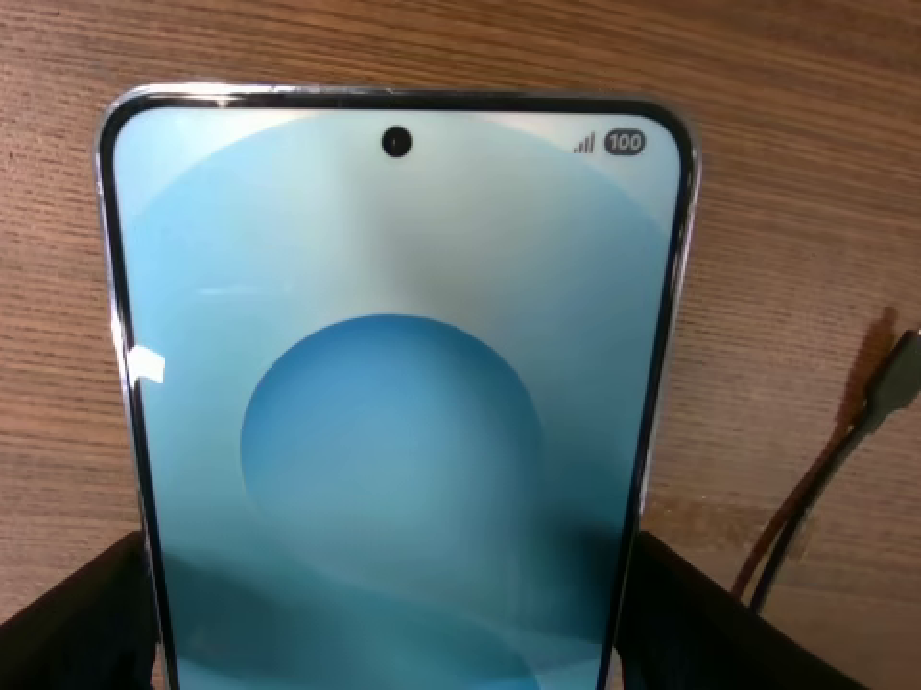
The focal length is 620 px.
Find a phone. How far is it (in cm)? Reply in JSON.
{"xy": [398, 252], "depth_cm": 7.4}
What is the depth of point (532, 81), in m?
0.170
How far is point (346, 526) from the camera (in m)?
0.086
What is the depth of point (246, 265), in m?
0.075
